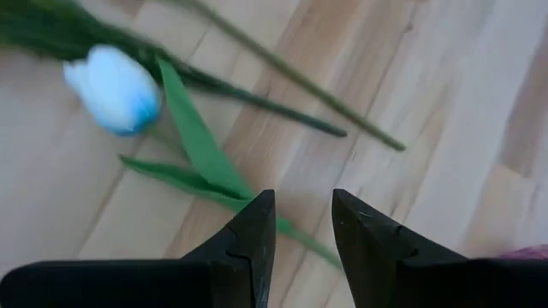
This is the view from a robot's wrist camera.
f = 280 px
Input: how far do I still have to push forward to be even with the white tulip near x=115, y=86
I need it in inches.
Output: about 1.9 inches
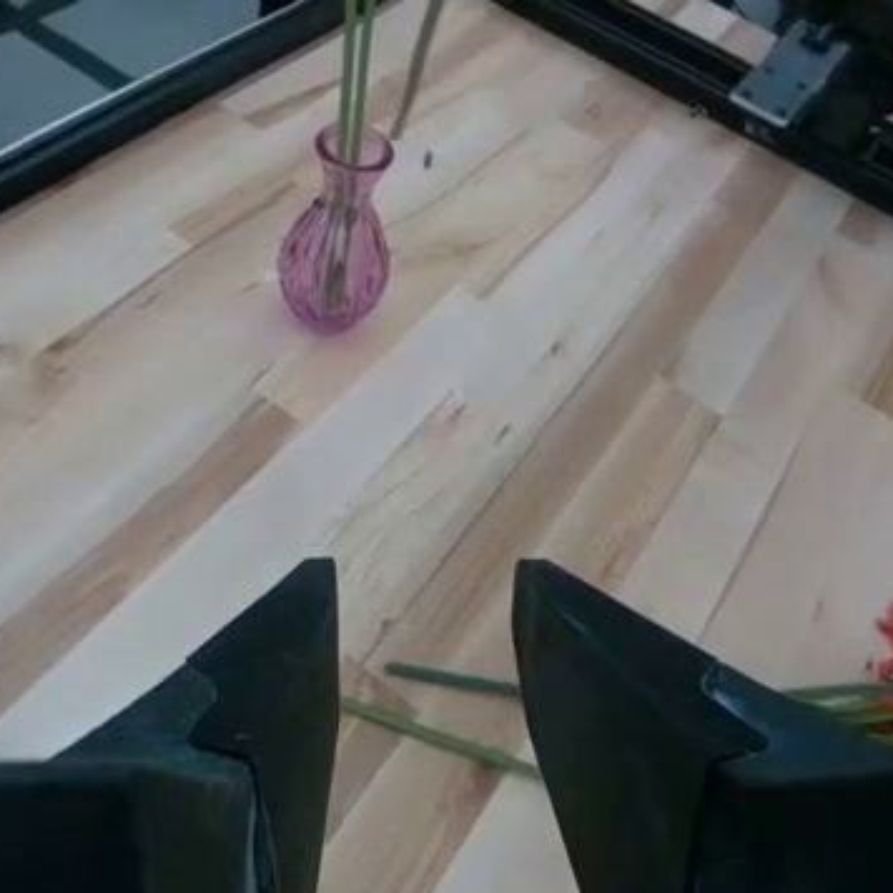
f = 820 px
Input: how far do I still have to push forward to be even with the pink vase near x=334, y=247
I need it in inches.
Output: about 13.0 inches
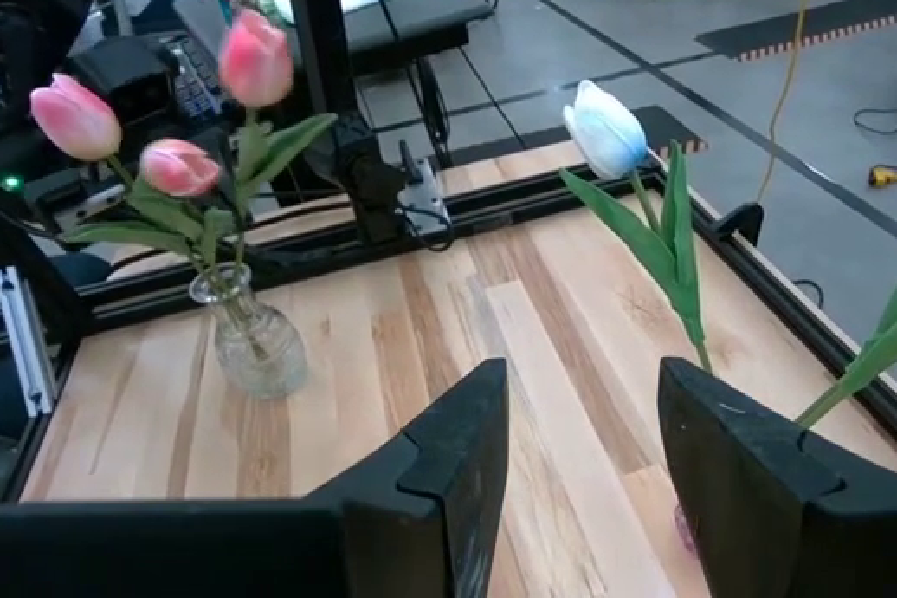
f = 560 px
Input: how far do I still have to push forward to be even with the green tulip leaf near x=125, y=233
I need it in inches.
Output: about 10.6 inches
